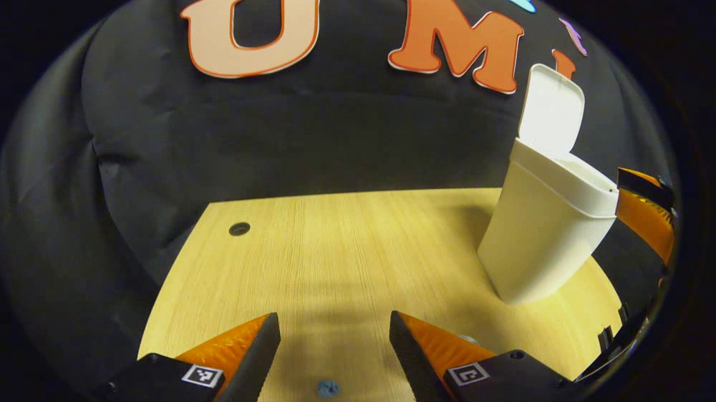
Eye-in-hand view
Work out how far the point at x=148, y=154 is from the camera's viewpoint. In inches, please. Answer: 13.1 in
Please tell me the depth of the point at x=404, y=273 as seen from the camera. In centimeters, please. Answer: 36.2 cm
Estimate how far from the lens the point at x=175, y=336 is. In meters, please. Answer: 0.203 m
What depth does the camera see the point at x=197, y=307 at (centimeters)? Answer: 26.0 cm
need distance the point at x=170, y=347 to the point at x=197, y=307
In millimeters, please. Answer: 100 mm
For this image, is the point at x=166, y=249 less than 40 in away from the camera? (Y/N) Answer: Y
